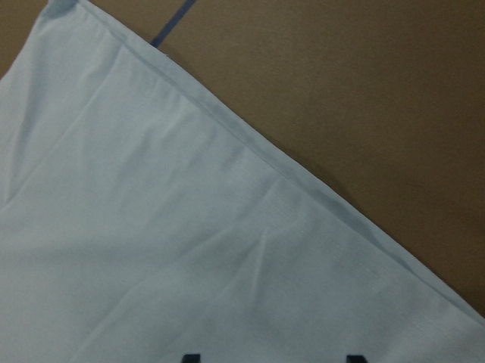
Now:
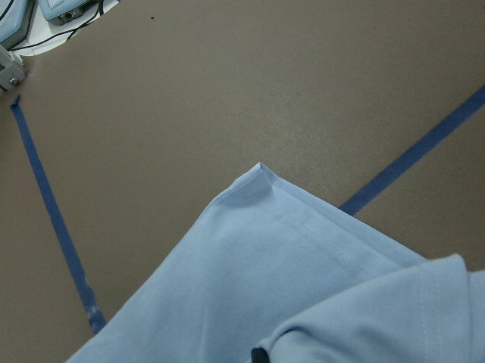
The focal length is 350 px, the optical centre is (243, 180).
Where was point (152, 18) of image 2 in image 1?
out of view
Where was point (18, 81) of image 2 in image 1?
out of view
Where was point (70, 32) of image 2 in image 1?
out of view
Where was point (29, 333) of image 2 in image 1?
out of view
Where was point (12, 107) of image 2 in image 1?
out of view
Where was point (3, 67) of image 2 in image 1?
out of view
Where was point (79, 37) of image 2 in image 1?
out of view
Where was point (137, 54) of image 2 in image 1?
out of view
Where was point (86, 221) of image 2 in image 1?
out of view
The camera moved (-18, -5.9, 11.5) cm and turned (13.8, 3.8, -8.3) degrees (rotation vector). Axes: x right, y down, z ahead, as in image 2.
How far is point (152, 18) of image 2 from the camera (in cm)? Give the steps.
In image 1: out of view, so can't triangulate
Estimated depth: about 40.7 cm
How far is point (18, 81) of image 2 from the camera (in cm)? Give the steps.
In image 1: out of view, so can't triangulate
Estimated depth: about 41.0 cm
